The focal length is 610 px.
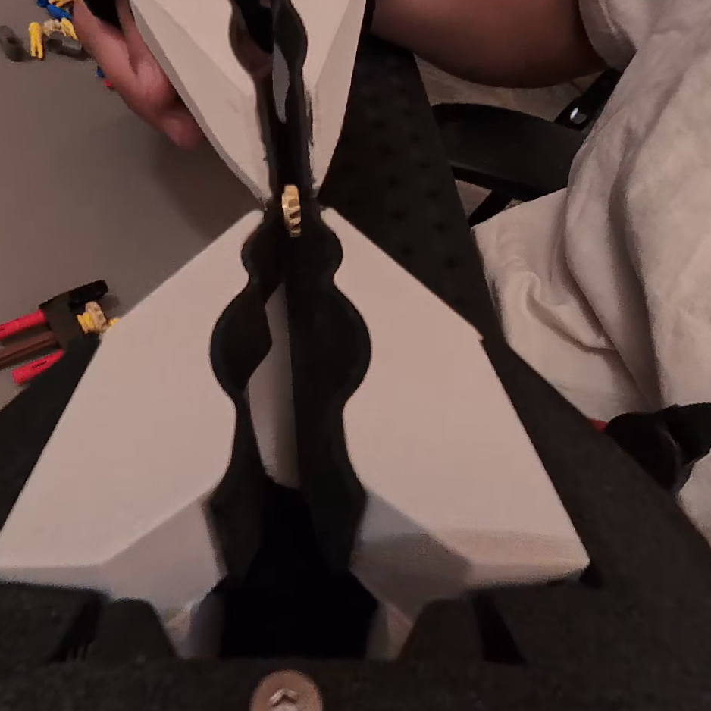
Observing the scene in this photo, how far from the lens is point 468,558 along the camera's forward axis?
70 millimetres

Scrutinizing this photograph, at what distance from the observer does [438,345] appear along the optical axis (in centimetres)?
9.8

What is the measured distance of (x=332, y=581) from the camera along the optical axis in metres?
0.193

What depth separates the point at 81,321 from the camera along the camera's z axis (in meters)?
0.195

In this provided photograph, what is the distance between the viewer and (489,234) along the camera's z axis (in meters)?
0.379

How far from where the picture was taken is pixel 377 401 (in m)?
0.088

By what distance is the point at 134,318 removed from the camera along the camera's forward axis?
9.9 cm

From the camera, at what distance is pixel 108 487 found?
73mm
